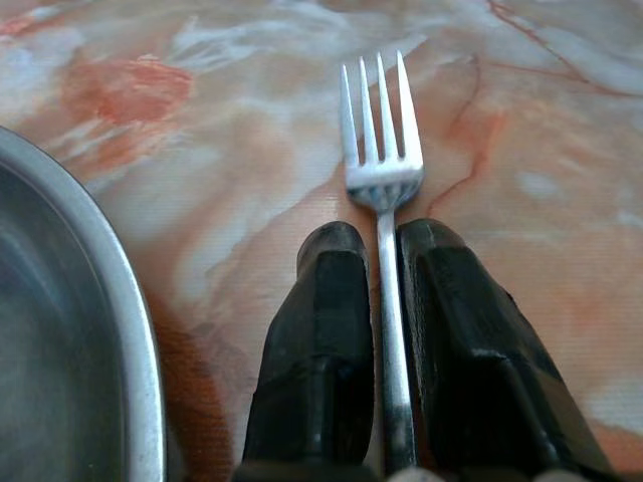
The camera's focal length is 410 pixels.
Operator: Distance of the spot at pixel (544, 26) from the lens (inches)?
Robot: 7
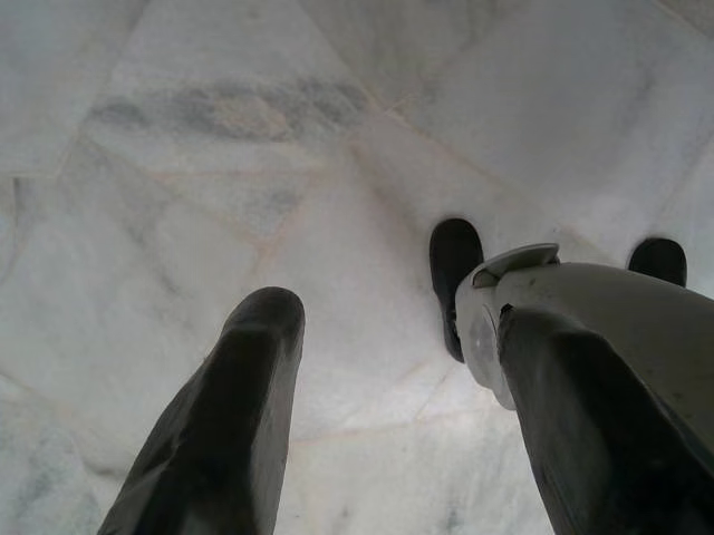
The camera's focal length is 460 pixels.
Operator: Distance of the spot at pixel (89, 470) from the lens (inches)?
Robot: 28
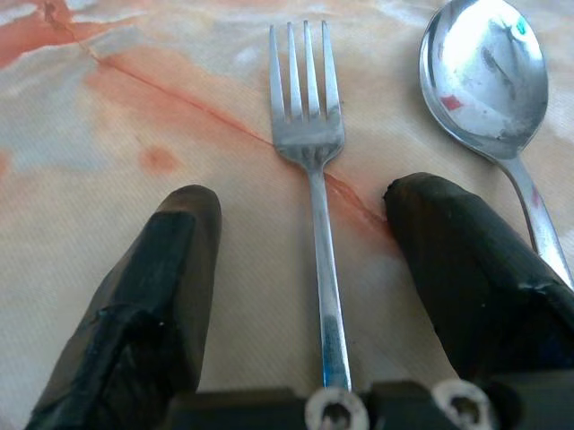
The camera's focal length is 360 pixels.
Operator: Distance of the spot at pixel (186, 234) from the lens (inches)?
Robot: 3
